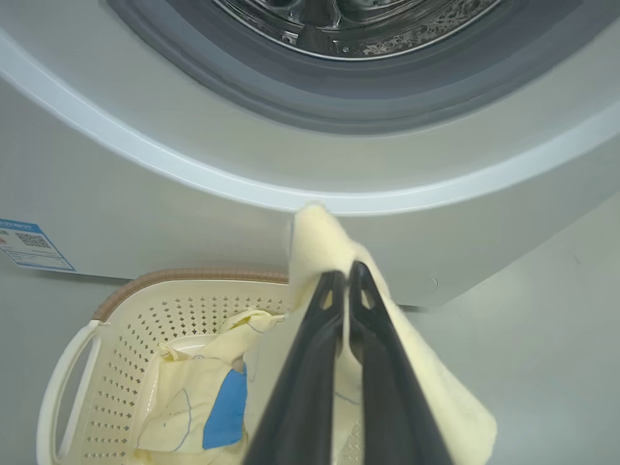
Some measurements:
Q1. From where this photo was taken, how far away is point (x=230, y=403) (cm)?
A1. approx. 32.1 centimeters

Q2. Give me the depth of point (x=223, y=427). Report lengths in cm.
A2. approx. 30.9 centimeters

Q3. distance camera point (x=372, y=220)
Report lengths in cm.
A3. approx. 30.4 centimeters

